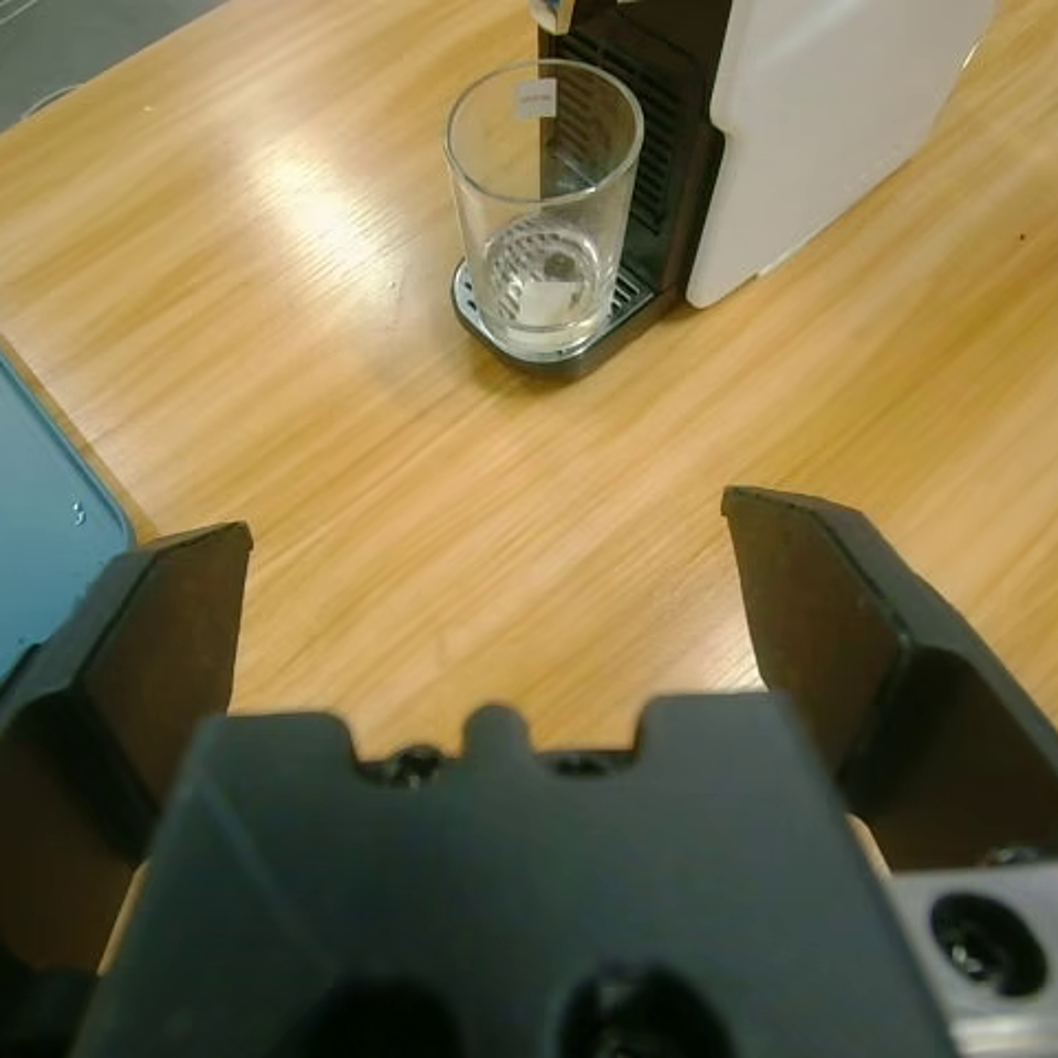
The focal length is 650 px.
**How wide does the hand have to open to take the cup seen at <545, 133>? A rough figure will do. Don't use digits.**
seven centimetres

